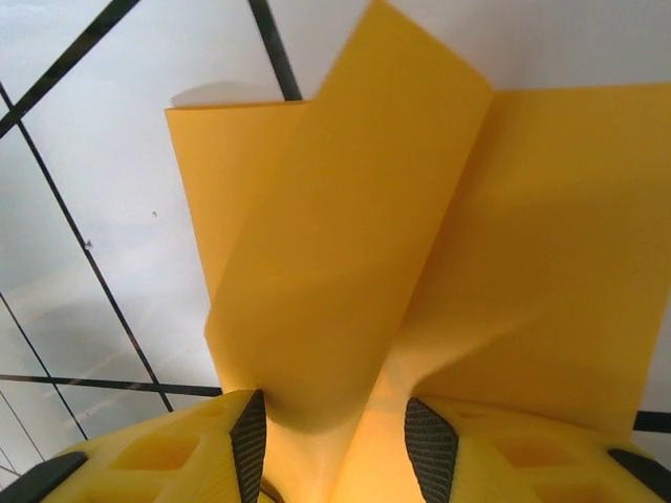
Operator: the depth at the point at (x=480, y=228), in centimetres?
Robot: 6.7 centimetres from the camera.
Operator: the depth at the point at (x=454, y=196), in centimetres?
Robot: 6.7 centimetres from the camera.
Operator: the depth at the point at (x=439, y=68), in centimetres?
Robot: 6.0 centimetres from the camera.
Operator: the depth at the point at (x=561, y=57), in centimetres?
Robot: 5.3 centimetres from the camera.
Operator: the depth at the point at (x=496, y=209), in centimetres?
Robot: 6.5 centimetres from the camera.
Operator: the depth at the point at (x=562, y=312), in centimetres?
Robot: 6.6 centimetres from the camera.
